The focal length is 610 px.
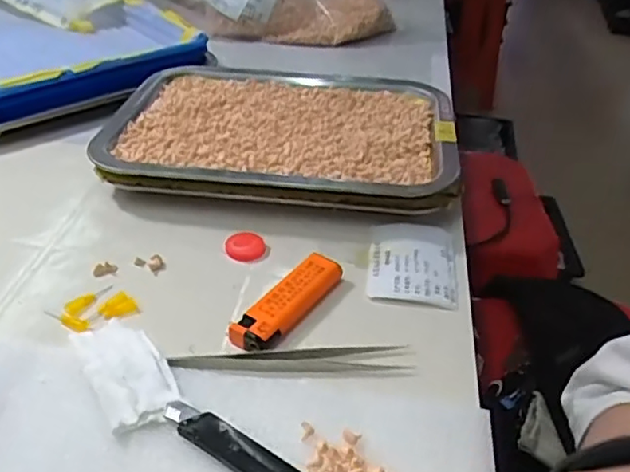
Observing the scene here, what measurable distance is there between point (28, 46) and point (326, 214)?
38.2 centimetres

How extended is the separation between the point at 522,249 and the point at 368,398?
630 mm

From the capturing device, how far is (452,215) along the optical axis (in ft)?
1.359

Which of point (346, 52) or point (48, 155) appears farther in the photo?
point (346, 52)

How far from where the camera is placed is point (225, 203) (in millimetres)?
415

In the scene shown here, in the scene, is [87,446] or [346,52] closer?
[87,446]

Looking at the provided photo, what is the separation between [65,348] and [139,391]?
5.5 cm

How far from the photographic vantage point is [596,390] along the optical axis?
0.328 m

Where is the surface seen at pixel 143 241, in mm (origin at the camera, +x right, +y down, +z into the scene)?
(-114, 4, 406)

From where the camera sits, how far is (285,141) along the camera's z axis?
0.453 meters

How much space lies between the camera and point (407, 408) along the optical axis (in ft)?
0.988

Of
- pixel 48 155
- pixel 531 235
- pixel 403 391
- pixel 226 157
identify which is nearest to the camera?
pixel 403 391

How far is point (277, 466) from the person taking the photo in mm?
262

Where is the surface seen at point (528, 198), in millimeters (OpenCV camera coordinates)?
(336, -58, 962)

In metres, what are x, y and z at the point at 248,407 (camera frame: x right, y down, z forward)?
(-0.032, 0.082, 0.293)

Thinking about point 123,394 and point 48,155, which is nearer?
point 123,394

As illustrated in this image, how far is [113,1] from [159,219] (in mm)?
363

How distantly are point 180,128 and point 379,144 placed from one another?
0.497 ft

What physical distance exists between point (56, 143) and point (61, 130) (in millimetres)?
17

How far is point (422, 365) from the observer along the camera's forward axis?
1.055 feet

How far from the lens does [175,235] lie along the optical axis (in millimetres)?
409

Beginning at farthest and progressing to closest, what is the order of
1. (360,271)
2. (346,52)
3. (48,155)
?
1. (346,52)
2. (48,155)
3. (360,271)

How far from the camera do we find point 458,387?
311mm
